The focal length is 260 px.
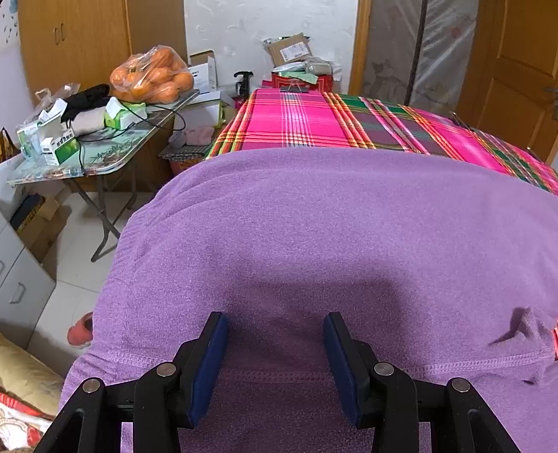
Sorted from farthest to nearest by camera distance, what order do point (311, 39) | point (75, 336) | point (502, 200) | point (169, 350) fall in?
point (311, 39) → point (75, 336) → point (502, 200) → point (169, 350)

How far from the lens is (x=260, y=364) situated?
0.331ft

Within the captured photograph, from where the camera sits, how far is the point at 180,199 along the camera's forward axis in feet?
0.58

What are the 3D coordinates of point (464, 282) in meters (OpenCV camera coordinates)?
(0.117, 0.032, 0.134)

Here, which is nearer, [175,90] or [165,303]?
[165,303]

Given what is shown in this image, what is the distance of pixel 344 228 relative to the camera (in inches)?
6.34

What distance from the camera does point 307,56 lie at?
1.10m

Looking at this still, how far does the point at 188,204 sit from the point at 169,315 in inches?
3.26

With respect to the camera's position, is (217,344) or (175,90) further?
(175,90)

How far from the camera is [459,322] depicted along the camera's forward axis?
11.3 centimetres

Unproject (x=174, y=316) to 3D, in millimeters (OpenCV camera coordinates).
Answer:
(-50, 42, 114)

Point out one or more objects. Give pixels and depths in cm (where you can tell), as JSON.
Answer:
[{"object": "folding table", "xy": [101, 155], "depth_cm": 53.5}, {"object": "pillow", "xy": [11, 368]}, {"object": "purple fleece garment", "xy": [344, 231], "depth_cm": 15.9}]

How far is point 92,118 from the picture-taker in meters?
0.64

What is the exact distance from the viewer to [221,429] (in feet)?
0.26

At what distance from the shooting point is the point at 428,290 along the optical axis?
0.425 feet

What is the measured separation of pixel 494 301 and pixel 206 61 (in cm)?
158.1

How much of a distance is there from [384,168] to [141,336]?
0.22 m

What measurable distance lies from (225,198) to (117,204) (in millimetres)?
1366
